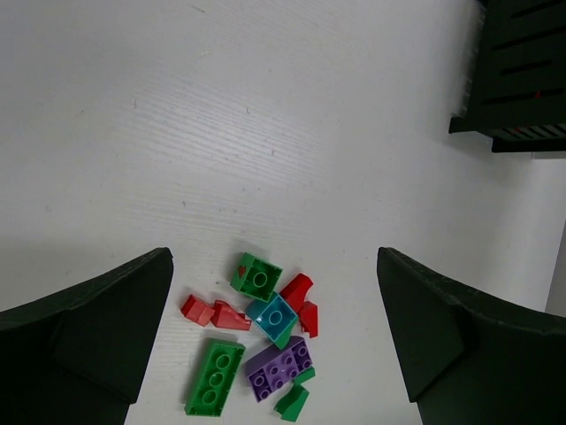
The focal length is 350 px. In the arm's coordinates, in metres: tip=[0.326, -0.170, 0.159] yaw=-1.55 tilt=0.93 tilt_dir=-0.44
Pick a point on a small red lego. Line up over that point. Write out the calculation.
Small red lego: at (195, 309)
Where the gripper would land: (184, 224)
Offset right in the image ≈ 0.004 m
Offset up in the image ≈ -0.067 m
Image right, in the arm's axes = (cos(yaw), sin(yaw)) = (cos(-1.55), sin(-1.55)) = (0.021, -1.000)
Image up, in the arm's axes = (-sin(yaw), cos(yaw)) = (1.000, 0.021)
Move = offset right × image right + offset up × image up = 0.004 × (0.021, -1.000) + (-0.067) × (1.000, 0.021) = (-0.067, -0.005) m
Goal = tip + move = (0.326, -0.170) + (-0.067, -0.005) = (0.259, -0.175) m
Distance to move = √((-0.067)² + (-0.005)²) = 0.067 m
Already lined up (within 0.02 m)? 0.067 ≥ 0.02, so no
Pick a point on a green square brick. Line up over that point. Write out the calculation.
Green square brick: at (256, 276)
Where the gripper would land: (184, 224)
Offset right in the image ≈ 0.058 m
Offset up in the image ≈ -0.048 m
Image right, in the arm's axes = (cos(yaw), sin(yaw)) = (cos(-1.55), sin(-1.55)) = (0.021, -1.000)
Image up, in the arm's axes = (-sin(yaw), cos(yaw)) = (1.000, 0.021)
Move = offset right × image right + offset up × image up = 0.058 × (0.021, -1.000) + (-0.048) × (1.000, 0.021) = (-0.047, -0.059) m
Goal = tip + move = (0.326, -0.170) + (-0.047, -0.059) = (0.279, -0.229) m
Distance to move = √((-0.047)² + (-0.059)²) = 0.075 m
Already lined up (within 0.02 m)? 0.075 ≥ 0.02, so no
